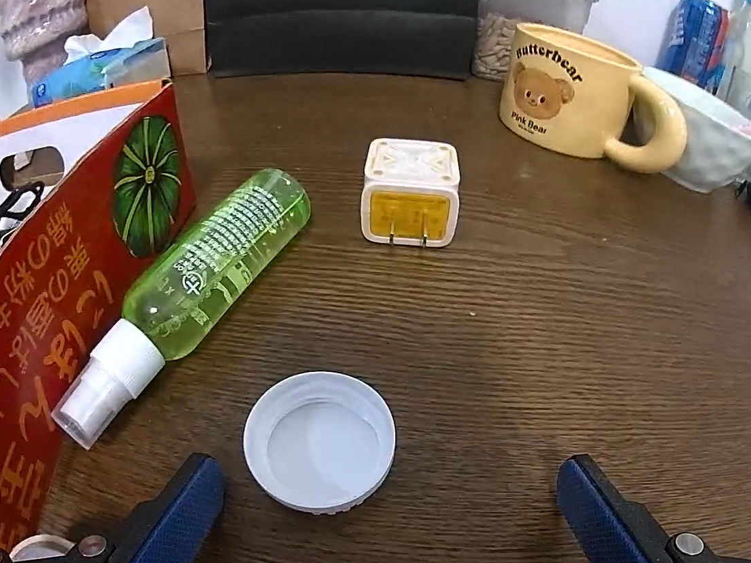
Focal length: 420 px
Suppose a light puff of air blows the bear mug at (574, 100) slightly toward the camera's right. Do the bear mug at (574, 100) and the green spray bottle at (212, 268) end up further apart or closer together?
further apart

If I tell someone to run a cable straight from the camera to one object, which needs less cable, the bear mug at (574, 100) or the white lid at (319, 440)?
the white lid

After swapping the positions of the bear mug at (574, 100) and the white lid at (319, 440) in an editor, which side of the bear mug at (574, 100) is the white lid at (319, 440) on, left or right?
right

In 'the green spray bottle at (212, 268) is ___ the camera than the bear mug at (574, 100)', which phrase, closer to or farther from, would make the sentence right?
closer to

